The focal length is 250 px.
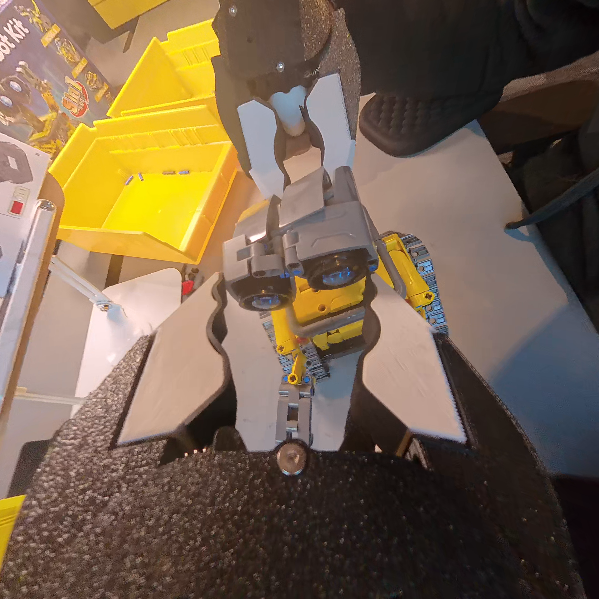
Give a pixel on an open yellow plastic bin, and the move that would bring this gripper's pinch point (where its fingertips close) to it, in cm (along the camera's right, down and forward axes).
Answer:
(155, 197), offset (-27.2, -17.8, 32.2)

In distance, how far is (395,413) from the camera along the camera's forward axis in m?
0.065

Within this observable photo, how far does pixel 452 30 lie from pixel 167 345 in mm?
389

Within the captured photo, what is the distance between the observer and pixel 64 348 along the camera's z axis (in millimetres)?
402

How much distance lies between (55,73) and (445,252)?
0.707 meters

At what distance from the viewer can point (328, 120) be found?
6.57 inches

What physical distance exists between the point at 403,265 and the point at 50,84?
0.673 metres

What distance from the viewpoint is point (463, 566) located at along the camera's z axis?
1.55 inches

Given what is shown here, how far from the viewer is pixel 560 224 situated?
0.789 ft

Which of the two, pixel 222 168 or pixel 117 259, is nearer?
pixel 222 168

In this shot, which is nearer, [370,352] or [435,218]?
[370,352]

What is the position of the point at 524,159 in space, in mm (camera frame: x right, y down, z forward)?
(360, -224, 402)

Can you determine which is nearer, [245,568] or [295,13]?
[245,568]

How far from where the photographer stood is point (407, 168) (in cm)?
34.3

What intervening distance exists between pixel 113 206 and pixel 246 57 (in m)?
0.481

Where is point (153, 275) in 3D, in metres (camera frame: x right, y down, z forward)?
(-0.234, -0.038, 0.403)

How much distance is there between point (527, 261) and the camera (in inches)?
10.29

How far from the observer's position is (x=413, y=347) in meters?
0.085
